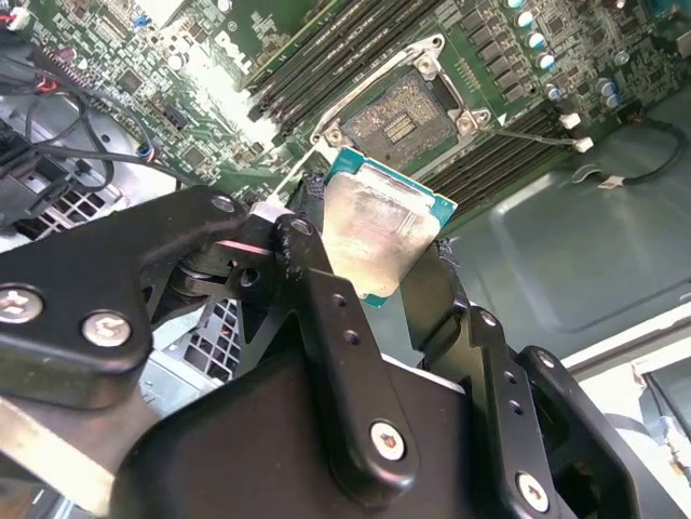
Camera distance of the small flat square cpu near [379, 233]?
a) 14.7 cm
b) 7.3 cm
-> a)
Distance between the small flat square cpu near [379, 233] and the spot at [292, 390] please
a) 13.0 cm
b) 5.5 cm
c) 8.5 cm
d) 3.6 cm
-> c)
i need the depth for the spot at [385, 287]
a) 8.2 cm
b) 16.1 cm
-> b)
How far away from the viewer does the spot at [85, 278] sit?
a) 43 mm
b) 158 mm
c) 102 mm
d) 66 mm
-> d)
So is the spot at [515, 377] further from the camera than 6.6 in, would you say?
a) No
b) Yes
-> a)
